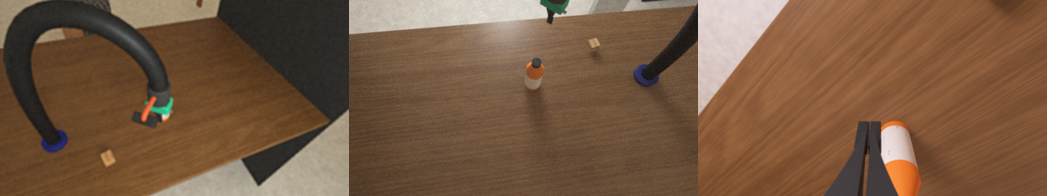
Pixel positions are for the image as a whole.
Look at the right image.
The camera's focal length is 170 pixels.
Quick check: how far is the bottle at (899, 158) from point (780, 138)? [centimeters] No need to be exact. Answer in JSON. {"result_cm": 27}
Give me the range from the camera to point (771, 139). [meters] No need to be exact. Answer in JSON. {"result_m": 0.37}
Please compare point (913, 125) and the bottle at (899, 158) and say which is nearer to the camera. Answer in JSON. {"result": "bottle at (899, 158)"}
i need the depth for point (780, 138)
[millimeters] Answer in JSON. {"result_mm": 365}
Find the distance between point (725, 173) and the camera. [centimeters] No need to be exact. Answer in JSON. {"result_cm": 42}
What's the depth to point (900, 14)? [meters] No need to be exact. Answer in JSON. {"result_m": 0.25}
